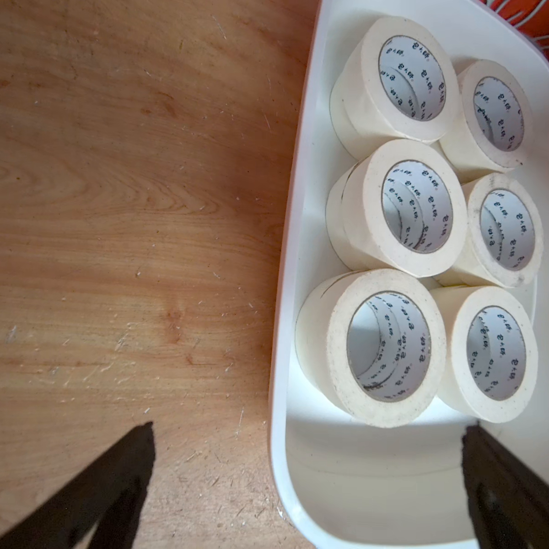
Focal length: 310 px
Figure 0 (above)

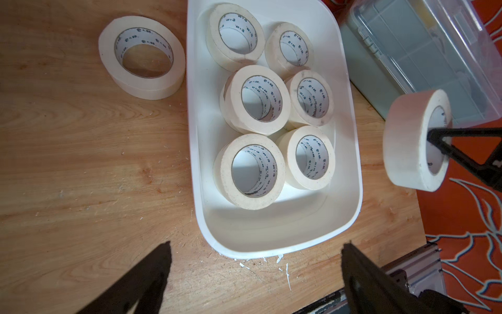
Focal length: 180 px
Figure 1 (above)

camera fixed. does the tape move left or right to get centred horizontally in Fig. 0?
Left
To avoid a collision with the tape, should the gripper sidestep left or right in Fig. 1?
Right
